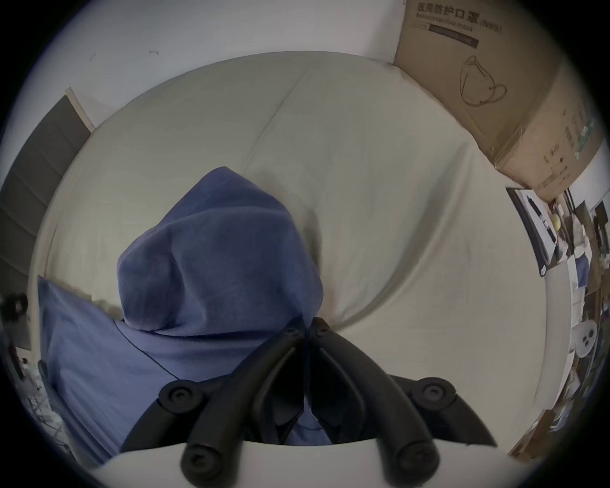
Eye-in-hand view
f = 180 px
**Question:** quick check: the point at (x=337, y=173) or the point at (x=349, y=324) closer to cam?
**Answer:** That would be the point at (x=349, y=324).

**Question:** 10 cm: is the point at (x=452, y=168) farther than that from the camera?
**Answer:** yep

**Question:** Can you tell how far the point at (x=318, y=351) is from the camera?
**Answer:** It's about 7.4 cm away.

